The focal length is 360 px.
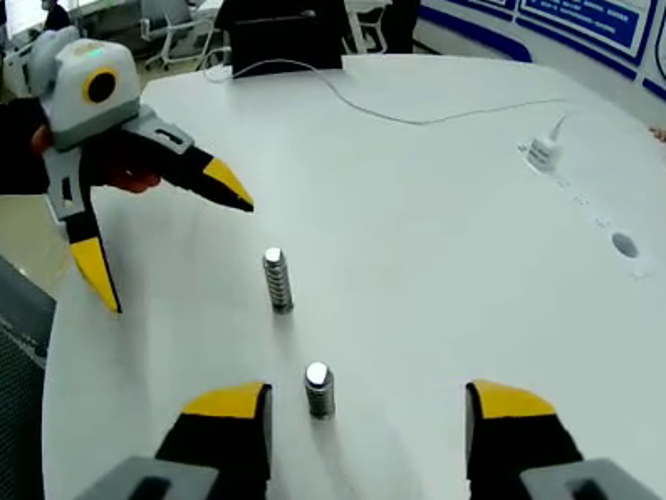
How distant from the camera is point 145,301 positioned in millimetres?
266

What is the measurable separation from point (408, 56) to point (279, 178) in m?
0.604

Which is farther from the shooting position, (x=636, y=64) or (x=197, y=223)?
(x=636, y=64)

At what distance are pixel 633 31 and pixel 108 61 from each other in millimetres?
2412

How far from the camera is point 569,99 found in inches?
25.72

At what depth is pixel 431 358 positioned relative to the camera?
238 mm

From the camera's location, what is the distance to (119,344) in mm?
236

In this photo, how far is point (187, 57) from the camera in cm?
178.3

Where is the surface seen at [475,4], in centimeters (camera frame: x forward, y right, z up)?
(246.7, 126.3, 224.6)

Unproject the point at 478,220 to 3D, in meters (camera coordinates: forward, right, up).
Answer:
(0.340, 0.149, 0.029)

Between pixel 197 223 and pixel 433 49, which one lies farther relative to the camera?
pixel 433 49

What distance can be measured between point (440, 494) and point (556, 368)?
0.132m

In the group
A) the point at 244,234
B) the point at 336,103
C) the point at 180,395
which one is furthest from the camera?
the point at 336,103

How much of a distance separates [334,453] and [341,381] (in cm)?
5.1

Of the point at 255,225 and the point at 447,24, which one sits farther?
the point at 447,24

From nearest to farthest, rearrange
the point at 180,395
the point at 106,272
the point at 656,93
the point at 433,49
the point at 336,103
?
the point at 106,272 → the point at 180,395 → the point at 336,103 → the point at 656,93 → the point at 433,49

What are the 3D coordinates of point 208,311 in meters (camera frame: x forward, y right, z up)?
(0.264, -0.098, -0.049)

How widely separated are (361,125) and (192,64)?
3432 mm

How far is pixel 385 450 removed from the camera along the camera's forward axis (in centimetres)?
19.2

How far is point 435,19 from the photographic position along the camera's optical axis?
3.152m

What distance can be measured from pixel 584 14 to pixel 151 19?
413.2 cm

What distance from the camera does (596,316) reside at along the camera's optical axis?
25.1 centimetres

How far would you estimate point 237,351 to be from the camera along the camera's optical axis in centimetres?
24.1
